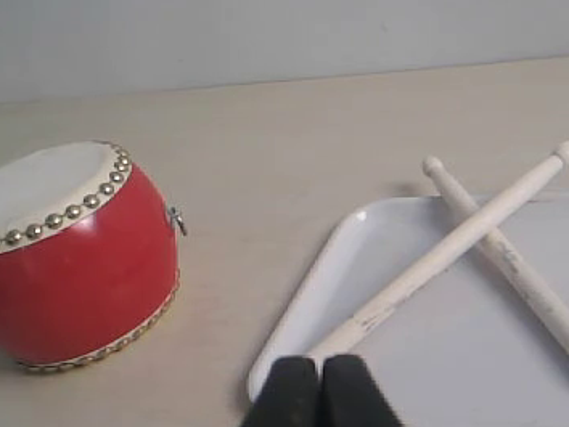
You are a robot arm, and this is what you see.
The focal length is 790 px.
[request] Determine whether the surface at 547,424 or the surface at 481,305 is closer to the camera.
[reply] surface at 547,424
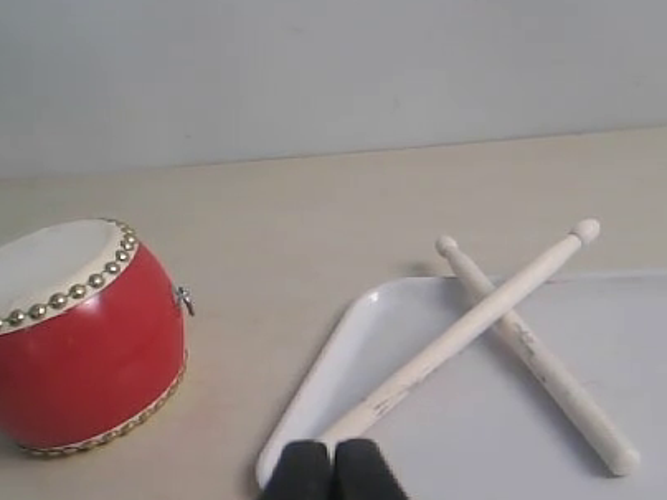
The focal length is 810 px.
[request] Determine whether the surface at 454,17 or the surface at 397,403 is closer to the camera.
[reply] surface at 397,403
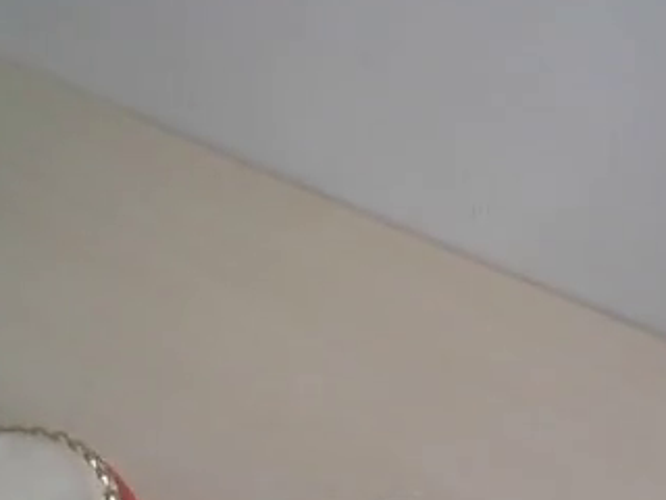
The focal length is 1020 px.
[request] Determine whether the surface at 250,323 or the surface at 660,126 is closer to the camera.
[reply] surface at 660,126
